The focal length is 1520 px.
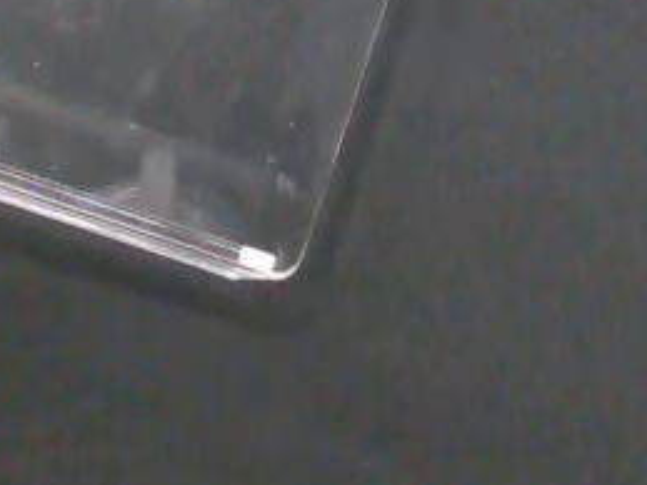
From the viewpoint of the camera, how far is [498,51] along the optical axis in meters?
0.33

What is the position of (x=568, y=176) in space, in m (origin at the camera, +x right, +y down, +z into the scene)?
(0.052, -0.014, 0.325)

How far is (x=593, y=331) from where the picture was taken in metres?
0.32

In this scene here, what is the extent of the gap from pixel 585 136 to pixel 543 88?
0.01 meters

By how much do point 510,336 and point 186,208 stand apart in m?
0.07

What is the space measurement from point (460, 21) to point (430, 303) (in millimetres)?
65

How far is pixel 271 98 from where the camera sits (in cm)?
32.0

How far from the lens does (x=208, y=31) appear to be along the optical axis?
32.3cm

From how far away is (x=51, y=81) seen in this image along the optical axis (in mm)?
315

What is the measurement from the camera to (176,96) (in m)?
0.32

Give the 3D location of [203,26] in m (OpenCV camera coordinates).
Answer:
(-0.025, -0.046, 0.323)

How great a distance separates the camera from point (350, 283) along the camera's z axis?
1.020 ft

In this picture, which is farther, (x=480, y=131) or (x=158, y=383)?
(x=480, y=131)

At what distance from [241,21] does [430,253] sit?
64 millimetres

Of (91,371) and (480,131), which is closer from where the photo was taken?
(91,371)

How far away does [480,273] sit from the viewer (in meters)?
0.32

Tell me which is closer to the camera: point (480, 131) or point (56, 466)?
point (56, 466)

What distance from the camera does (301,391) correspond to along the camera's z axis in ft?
0.99

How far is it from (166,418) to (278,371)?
24mm

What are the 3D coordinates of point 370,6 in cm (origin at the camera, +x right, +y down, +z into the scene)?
(1.0, -5.1, 33.0)
